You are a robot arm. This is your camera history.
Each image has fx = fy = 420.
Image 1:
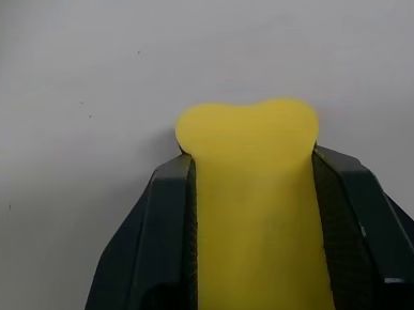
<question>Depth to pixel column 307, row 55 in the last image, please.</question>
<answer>Approx. 14.3 cm.</answer>
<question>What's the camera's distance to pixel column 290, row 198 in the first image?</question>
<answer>Approx. 9.4 cm.</answer>
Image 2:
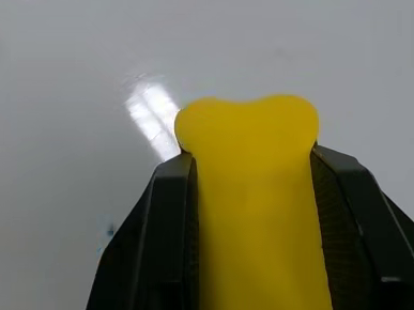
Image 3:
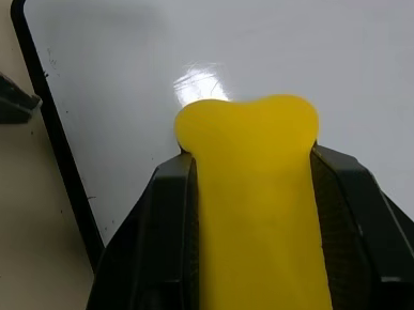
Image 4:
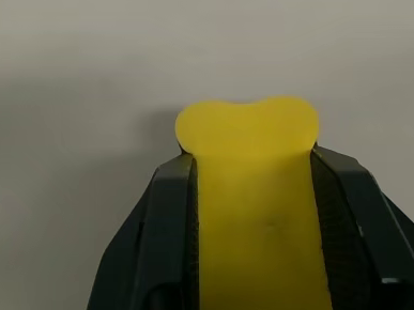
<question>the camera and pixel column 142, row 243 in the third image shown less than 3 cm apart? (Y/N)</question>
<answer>N.</answer>
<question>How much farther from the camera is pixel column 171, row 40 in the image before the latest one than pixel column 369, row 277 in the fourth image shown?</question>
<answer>6.6 cm.</answer>
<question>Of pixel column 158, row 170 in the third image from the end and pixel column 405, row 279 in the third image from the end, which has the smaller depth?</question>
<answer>Pixel column 405, row 279 in the third image from the end.</answer>
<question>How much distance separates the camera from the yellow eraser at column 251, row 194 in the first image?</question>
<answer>Approx. 9.5 cm.</answer>
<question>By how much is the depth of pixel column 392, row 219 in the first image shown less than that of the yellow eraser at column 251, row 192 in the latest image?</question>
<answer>2.4 cm.</answer>
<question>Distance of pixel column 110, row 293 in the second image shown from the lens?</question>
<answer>Approx. 6.3 cm.</answer>
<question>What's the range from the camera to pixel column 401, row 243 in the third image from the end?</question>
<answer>Approx. 6.6 cm.</answer>
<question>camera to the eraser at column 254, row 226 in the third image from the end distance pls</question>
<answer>Approx. 9.2 cm.</answer>
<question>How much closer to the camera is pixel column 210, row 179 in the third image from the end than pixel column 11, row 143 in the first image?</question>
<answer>3.3 cm.</answer>
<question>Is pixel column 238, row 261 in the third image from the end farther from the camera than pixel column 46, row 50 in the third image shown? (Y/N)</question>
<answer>N.</answer>
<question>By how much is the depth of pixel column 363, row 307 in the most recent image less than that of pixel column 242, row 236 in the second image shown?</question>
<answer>2.6 cm.</answer>
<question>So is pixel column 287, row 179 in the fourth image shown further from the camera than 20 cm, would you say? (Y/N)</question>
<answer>N.</answer>
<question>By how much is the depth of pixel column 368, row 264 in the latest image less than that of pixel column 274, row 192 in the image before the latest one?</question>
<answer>3.2 cm.</answer>
